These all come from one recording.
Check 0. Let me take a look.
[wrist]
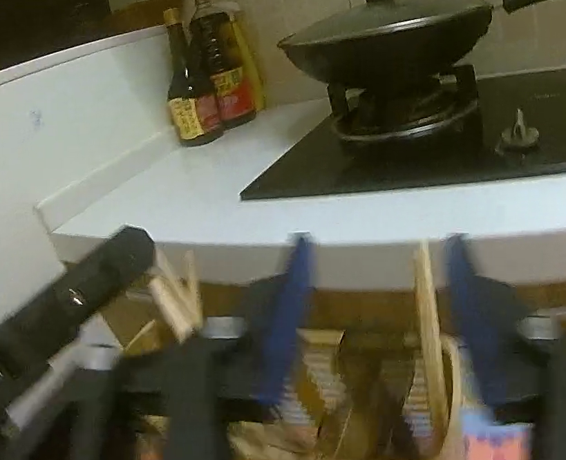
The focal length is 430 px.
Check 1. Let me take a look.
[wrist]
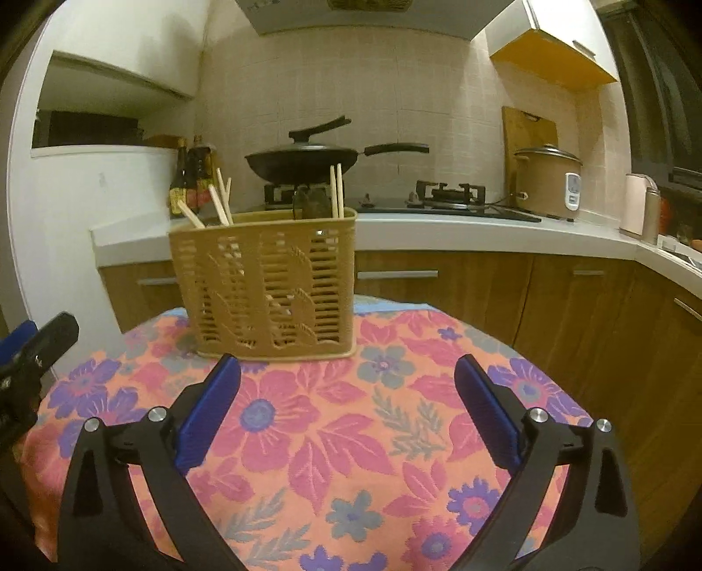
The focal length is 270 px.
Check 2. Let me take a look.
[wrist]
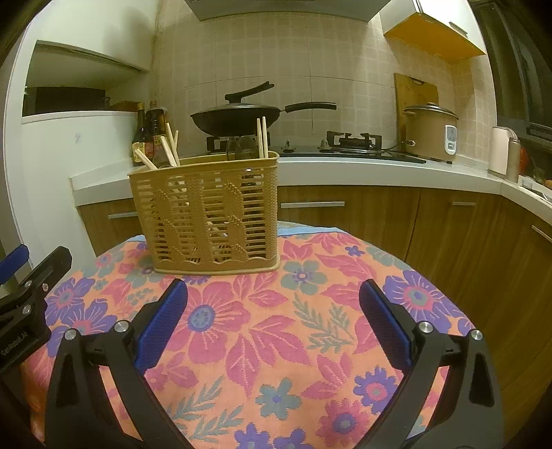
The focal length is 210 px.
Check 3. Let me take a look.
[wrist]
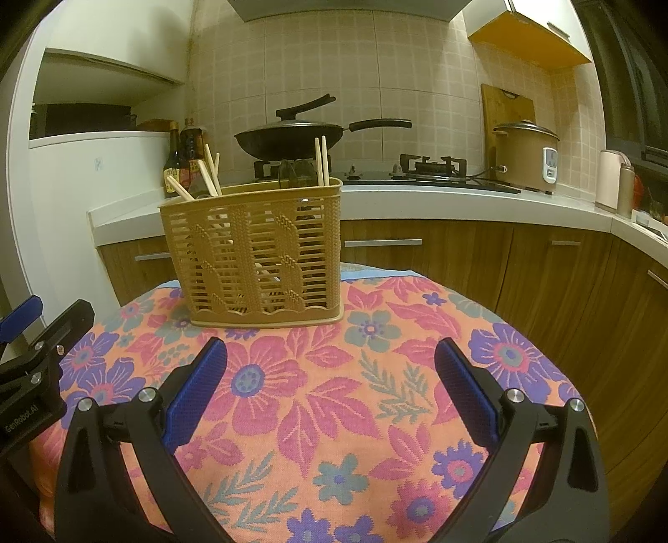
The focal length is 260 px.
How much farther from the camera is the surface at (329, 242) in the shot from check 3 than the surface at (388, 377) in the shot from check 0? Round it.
5 centimeters
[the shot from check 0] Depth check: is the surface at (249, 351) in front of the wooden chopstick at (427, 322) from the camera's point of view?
Yes
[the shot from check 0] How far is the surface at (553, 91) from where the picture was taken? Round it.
50 centimeters
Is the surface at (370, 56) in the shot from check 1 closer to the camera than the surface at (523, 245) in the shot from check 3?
No
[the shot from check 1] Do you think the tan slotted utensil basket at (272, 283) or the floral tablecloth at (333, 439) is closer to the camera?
The floral tablecloth
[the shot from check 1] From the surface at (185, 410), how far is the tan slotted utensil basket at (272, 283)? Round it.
18 centimeters
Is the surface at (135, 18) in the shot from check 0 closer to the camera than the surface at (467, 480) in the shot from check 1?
No
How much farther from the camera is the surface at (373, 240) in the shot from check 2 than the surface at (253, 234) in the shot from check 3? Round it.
29 centimeters
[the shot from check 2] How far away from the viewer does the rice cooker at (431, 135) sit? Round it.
63 centimeters
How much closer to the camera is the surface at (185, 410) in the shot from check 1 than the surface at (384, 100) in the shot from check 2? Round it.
79 centimeters
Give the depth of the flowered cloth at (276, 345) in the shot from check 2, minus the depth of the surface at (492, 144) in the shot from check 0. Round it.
-24 centimeters
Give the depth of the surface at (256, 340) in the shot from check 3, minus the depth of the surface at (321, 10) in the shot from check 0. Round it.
-56 centimeters
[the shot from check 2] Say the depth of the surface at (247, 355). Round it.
16 centimeters
